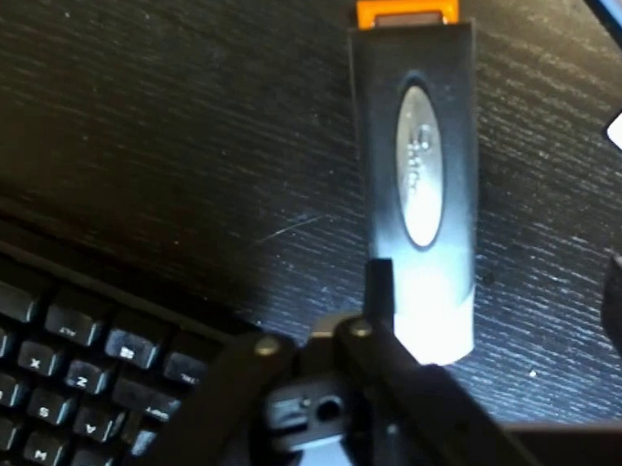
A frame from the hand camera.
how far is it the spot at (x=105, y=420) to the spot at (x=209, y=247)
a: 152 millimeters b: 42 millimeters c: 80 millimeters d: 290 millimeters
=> c
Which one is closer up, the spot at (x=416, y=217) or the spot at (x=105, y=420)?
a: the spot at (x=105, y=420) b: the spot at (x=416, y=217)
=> b
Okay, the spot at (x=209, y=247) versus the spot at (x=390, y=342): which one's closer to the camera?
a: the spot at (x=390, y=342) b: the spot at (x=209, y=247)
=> a
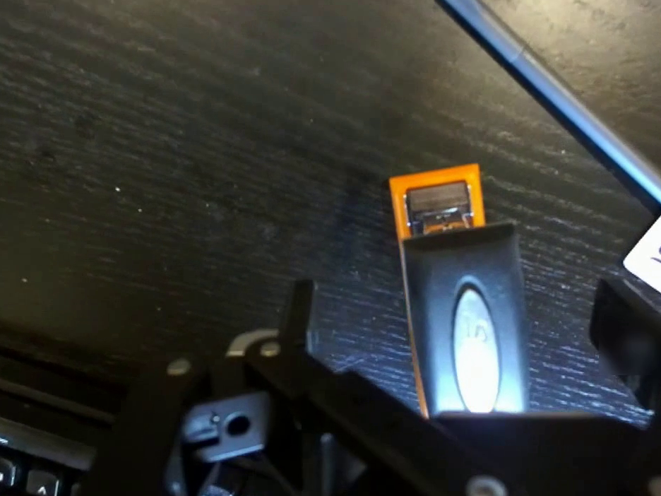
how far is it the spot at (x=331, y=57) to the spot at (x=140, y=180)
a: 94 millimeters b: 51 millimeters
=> a
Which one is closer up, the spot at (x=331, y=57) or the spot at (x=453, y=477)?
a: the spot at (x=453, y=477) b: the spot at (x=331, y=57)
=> a
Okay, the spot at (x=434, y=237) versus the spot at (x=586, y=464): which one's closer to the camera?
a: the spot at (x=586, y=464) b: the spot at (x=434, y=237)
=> a
